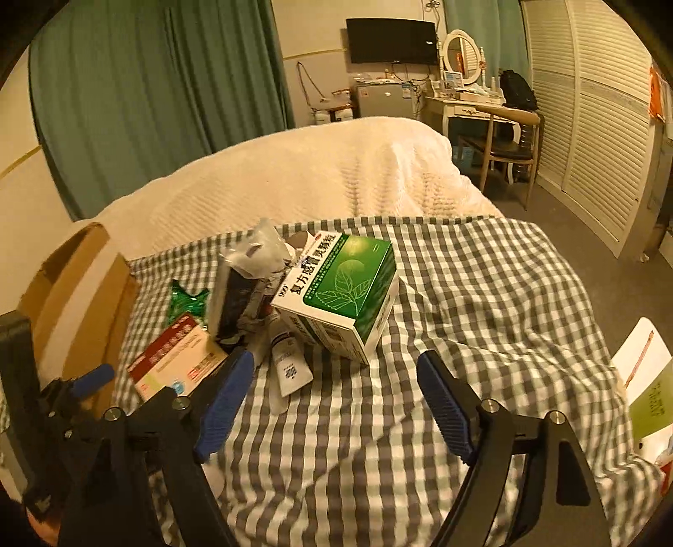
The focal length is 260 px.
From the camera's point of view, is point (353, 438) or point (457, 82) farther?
point (457, 82)

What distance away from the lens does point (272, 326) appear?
0.24m

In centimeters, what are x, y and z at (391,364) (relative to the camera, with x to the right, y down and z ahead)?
(4.9, 7.3, 21.8)

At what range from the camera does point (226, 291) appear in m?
0.19

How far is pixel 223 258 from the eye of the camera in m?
0.17

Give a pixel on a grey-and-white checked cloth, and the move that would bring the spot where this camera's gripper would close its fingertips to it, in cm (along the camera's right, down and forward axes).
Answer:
(463, 303), offset (12.7, -1.5, 11.1)

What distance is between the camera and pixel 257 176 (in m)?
0.44

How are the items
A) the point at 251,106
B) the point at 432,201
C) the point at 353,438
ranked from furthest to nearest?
1. the point at 251,106
2. the point at 432,201
3. the point at 353,438

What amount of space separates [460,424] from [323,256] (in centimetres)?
17.6

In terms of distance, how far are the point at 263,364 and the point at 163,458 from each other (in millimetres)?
200

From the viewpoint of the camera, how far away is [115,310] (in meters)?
0.27

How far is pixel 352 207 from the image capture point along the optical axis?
39.2 centimetres

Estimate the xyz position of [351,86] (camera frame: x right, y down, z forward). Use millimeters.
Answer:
(118, -1547, 1635)

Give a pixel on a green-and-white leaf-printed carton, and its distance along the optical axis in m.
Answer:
[343,290], 0.193 m

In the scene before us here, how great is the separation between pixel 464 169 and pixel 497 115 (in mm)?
790

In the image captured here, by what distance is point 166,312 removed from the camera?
11.70 inches

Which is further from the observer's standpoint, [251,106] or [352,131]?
[251,106]

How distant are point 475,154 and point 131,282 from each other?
227.2 centimetres

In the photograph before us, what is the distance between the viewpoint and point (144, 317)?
0.30m
